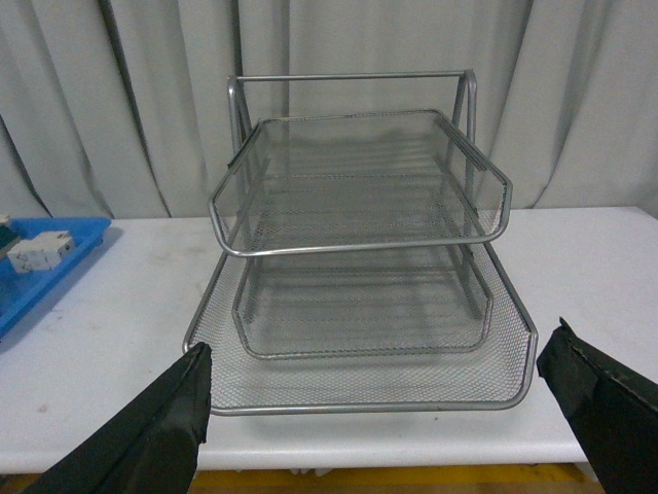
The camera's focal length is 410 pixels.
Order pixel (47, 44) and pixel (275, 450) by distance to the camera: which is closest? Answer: Pixel (275, 450), it seems.
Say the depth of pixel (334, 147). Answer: 67.3 centimetres.
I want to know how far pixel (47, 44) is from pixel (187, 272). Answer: Estimated: 36.8 centimetres.
